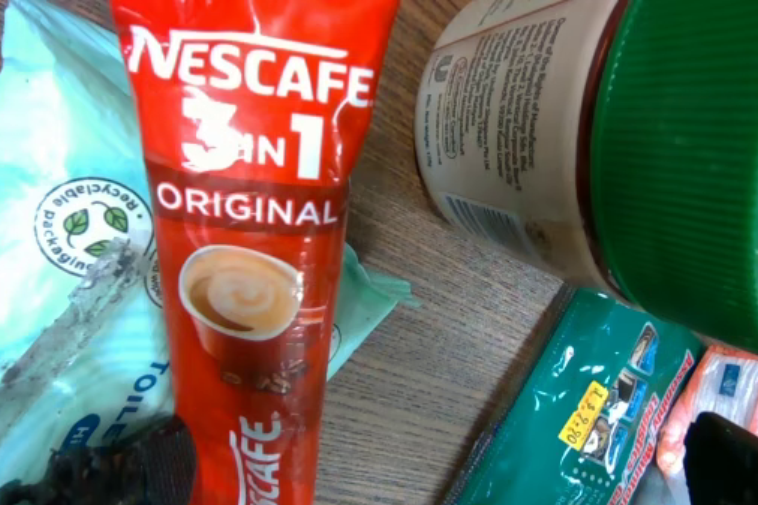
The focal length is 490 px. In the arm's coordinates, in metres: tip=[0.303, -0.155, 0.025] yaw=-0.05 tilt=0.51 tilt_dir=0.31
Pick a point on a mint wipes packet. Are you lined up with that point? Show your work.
Mint wipes packet: pixel (47, 256)
Where the gripper would land: (360, 354)
Error right in the image ≈ -0.061 m
Error up in the image ≈ 0.036 m
Image right, in the arm's axes = (cos(yaw), sin(yaw)) = (cos(-0.05), sin(-0.05)) = (0.999, -0.050)
Image up, in the arm's axes = (-sin(yaw), cos(yaw)) = (0.050, 0.999)
Move = error right · image right + error up · image up = -0.061 · (0.999, -0.050) + 0.036 · (0.050, 0.999) = (-0.059, 0.039) m
Target = tip + move = (0.303, -0.155) + (-0.059, 0.039) = (0.244, -0.116) m
Distance to move = √((-0.059)² + 0.039²) = 0.071 m
Lined up (within 0.02 m)? 0.071 ≥ 0.02, so no
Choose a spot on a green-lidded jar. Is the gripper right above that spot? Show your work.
Green-lidded jar: pixel (736, 165)
Where the gripper would land: (360, 354)
Error right in the image ≈ 0.016 m
Error up in the image ≈ 0.056 m
Image right, in the arm's axes = (cos(yaw), sin(yaw)) = (cos(-0.05), sin(-0.05)) = (0.999, -0.050)
Image up, in the arm's axes = (-sin(yaw), cos(yaw)) = (0.050, 0.999)
Move = error right · image right + error up · image up = 0.016 · (0.999, -0.050) + 0.056 · (0.050, 0.999) = (0.019, 0.055) m
Target = tip + move = (0.303, -0.155) + (0.019, 0.055) = (0.322, -0.100) m
Distance to move = √(0.019² + 0.055²) = 0.058 m
Lined up (within 0.02 m)? 0.058 ≥ 0.02, so no
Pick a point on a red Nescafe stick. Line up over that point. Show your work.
Red Nescafe stick: pixel (256, 256)
Where the gripper would land: (360, 354)
Error right in the image ≈ -0.029 m
Error up in the image ≈ 0.040 m
Image right, in the arm's axes = (cos(yaw), sin(yaw)) = (cos(-0.05), sin(-0.05)) = (0.999, -0.050)
Image up, in the arm's axes = (-sin(yaw), cos(yaw)) = (0.050, 0.999)
Move = error right · image right + error up · image up = -0.029 · (0.999, -0.050) + 0.040 · (0.050, 0.999) = (-0.027, 0.041) m
Target = tip + move = (0.303, -0.155) + (-0.027, 0.041) = (0.276, -0.114) m
Distance to move = √((-0.027)² + 0.041²) = 0.049 m
Lined up before moving (within 0.02 m)? 0.049 ≥ 0.02, so no
